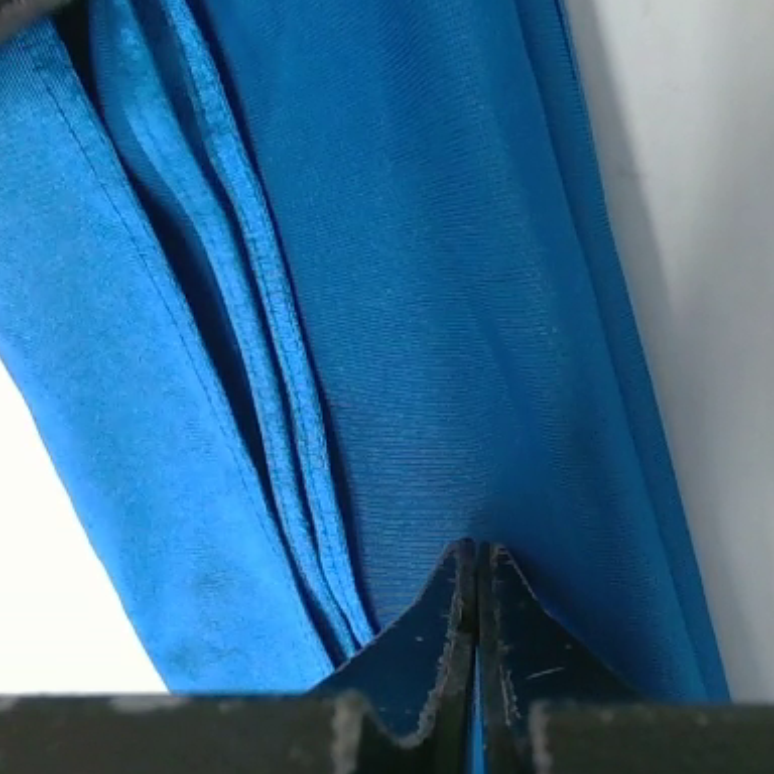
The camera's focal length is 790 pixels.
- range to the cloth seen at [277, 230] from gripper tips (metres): 0.07
